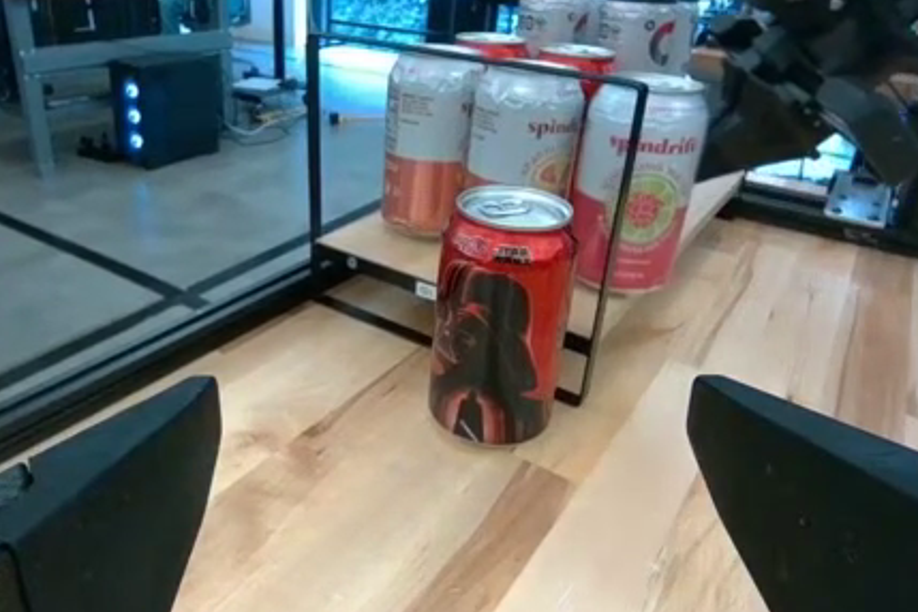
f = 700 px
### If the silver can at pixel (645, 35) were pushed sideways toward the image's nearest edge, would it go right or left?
right

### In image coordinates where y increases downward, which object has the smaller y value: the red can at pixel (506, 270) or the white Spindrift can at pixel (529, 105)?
the white Spindrift can

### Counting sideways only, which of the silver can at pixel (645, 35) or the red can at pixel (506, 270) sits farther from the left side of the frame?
the silver can

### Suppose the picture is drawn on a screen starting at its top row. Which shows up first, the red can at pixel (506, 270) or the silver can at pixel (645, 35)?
the silver can

